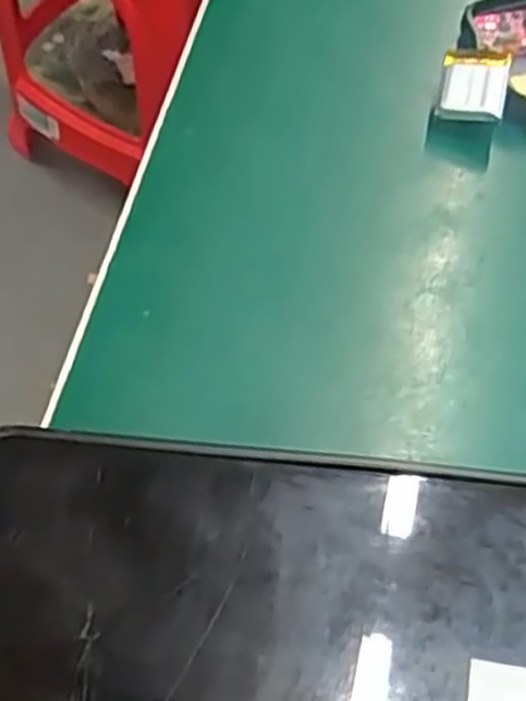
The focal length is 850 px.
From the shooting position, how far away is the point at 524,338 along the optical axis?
8.43 inches

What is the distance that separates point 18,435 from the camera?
18.7 centimetres

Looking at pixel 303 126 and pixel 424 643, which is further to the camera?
pixel 303 126

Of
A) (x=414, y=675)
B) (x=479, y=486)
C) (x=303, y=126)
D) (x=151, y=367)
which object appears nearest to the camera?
(x=414, y=675)

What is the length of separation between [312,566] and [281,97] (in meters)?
0.140

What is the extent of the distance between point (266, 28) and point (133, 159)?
782 mm

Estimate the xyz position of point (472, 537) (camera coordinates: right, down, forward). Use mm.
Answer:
(44, 39, 173)

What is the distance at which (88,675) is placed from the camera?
16.1 cm

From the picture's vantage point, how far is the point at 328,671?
0.160 m

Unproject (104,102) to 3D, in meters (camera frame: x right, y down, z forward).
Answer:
(-0.217, -0.339, 1.218)

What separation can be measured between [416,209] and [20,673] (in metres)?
0.152

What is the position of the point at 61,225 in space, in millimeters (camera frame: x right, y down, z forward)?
(-270, -166, 1180)

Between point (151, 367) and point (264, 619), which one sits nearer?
point (264, 619)

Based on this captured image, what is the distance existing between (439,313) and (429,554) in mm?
69

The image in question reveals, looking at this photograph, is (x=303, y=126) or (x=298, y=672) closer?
(x=298, y=672)

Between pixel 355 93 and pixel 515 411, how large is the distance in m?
0.111

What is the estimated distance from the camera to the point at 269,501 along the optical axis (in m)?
0.177

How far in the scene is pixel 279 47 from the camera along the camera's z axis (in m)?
0.255

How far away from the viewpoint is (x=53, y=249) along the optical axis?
1.173 meters

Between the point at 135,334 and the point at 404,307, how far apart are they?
0.068 meters

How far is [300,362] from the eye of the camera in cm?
21.4

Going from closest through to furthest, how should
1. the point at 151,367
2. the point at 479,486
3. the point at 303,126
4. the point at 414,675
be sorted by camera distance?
1. the point at 414,675
2. the point at 479,486
3. the point at 151,367
4. the point at 303,126

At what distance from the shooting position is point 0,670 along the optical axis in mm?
162
